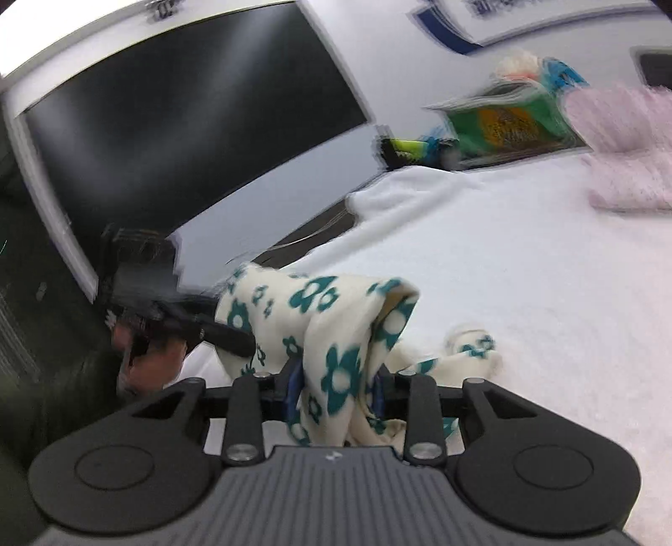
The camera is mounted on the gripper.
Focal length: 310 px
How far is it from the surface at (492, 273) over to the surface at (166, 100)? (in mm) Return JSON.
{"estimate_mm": 2191}
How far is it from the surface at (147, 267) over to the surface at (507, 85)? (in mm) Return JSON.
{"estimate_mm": 683}
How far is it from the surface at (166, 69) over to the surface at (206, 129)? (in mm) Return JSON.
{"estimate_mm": 591}
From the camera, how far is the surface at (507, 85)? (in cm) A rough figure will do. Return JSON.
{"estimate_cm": 46}
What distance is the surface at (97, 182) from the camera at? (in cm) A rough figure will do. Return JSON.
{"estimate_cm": 144}
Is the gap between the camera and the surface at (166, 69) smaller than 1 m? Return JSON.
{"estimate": false}
